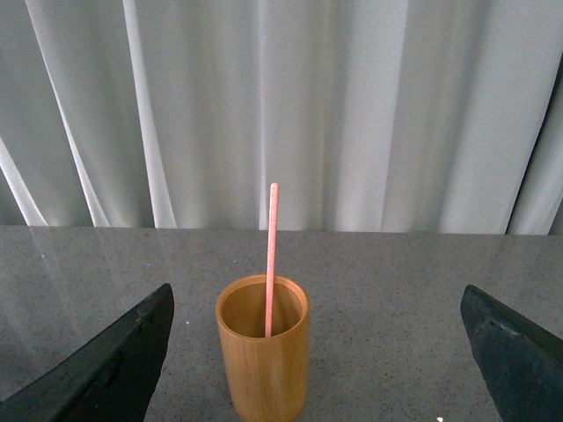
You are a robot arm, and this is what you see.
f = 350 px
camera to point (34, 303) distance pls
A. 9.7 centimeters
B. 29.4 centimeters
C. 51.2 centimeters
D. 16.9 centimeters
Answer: C
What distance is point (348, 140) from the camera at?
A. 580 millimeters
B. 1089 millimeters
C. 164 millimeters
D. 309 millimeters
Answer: A
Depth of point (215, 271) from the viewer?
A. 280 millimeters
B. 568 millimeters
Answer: B
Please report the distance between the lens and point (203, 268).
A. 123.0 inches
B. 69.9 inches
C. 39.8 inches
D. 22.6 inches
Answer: D
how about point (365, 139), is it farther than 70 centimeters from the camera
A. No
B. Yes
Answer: A
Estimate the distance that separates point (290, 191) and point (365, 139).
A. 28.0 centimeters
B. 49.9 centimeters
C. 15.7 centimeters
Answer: C
